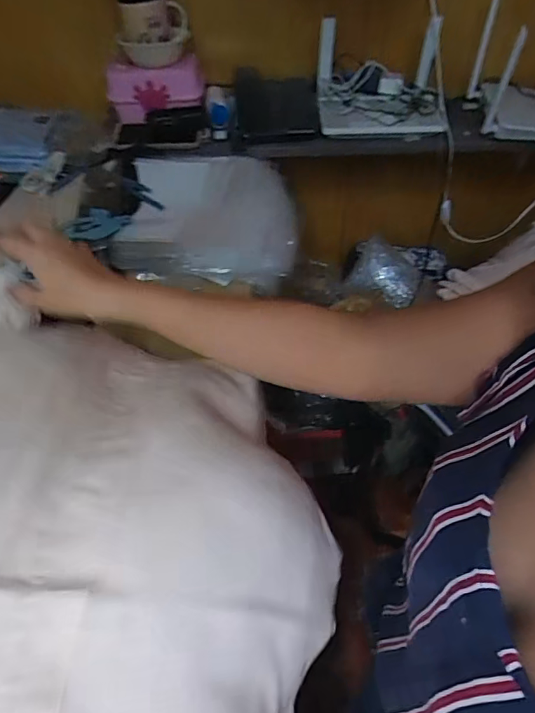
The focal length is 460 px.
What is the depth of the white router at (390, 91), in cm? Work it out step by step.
Edge pixels: (316, 94), (436, 95)
Actual span ≈ 22.1 cm
Apparent span = √((436 − 316)² + (95 − 94)²) = 120 px
Distance from the camera = focal length × actual span / apparent span = 460 × 22.1 / 120 = 84.7 cm
